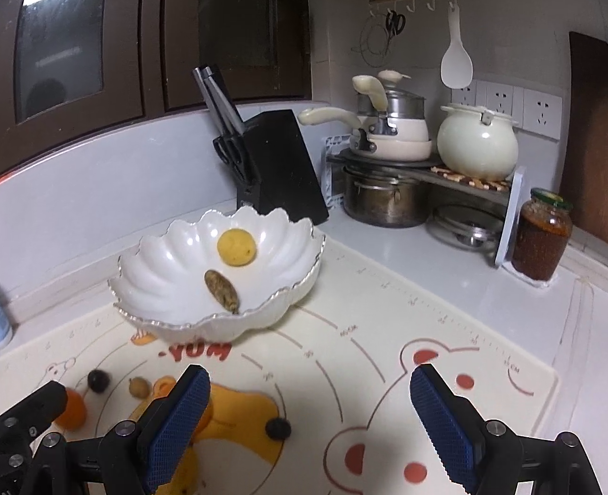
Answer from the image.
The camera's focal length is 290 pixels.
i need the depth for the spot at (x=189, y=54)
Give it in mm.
~467mm
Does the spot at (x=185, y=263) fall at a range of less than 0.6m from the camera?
Yep
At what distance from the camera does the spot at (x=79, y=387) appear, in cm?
~23.7cm
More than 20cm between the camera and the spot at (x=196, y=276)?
Yep
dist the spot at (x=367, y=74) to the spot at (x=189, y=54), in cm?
~40.7cm
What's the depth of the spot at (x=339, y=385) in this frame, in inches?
~9.9in
